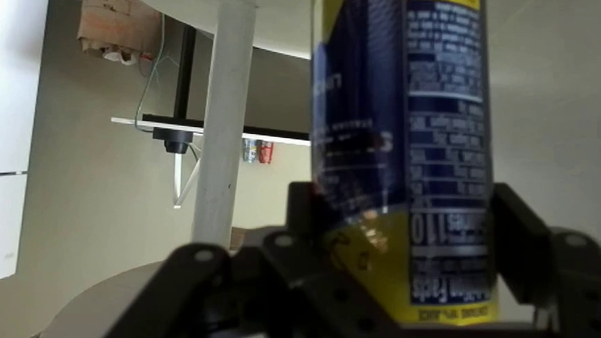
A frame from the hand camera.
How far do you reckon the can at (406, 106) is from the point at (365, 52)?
2 cm
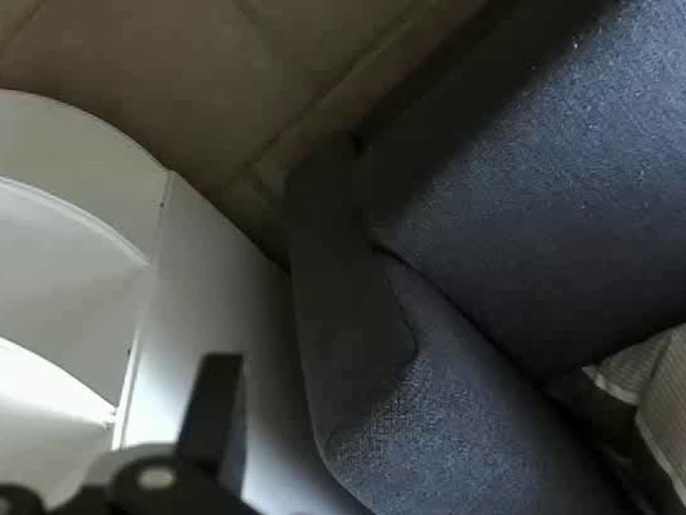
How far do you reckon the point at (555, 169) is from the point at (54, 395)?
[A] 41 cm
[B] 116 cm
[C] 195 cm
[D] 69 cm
[A]
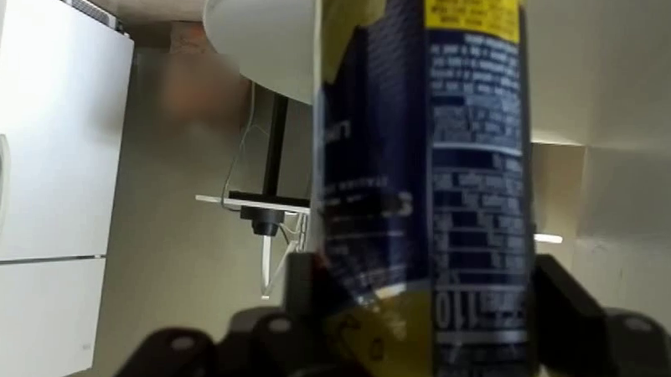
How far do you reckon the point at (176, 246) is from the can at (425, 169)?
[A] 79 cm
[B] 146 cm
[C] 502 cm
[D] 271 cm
[D]
